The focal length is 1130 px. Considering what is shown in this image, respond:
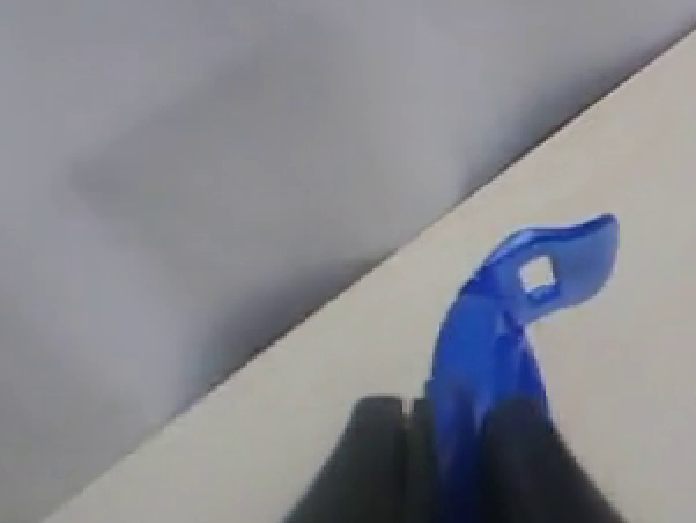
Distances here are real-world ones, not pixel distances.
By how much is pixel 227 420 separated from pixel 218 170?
11.1 cm

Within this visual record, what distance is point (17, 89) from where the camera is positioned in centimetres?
43.2

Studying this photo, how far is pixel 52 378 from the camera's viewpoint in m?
0.490

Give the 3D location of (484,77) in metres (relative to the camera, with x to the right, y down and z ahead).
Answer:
(0.067, -0.090, 0.552)

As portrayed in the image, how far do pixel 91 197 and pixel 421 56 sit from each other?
0.537ft

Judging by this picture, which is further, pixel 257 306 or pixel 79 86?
pixel 257 306

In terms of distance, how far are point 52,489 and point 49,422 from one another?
0.111ft

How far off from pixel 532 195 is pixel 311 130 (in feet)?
0.386

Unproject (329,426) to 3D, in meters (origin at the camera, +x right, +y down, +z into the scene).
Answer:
(-0.008, 0.071, 0.491)

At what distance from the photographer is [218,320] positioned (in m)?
0.525

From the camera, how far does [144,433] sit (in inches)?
20.77

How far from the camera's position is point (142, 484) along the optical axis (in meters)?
0.506

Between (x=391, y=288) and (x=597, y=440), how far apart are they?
14.0cm

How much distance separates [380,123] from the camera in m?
0.529

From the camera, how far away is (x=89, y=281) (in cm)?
48.2

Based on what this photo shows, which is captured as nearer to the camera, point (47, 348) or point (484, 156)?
point (47, 348)

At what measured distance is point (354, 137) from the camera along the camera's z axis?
525 mm

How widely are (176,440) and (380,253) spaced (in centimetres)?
13.0

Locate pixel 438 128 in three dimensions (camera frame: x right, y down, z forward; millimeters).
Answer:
(44, -65, 549)

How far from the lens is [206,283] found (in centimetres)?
51.3

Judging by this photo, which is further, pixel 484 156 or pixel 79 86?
pixel 484 156
